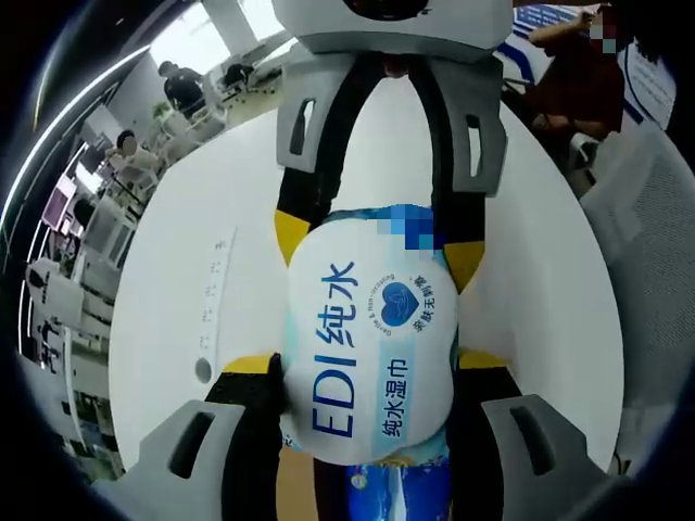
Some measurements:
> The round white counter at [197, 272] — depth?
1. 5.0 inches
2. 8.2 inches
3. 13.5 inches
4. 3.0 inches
3
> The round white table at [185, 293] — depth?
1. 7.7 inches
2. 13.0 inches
2
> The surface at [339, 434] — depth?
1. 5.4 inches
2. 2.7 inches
2
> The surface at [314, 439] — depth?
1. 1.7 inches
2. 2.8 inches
2
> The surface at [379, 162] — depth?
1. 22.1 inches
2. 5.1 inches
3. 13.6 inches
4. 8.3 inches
3
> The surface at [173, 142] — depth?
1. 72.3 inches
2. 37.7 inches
1
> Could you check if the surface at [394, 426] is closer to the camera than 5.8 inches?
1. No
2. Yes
2
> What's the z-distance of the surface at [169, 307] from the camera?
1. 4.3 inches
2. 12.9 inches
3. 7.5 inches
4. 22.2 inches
2
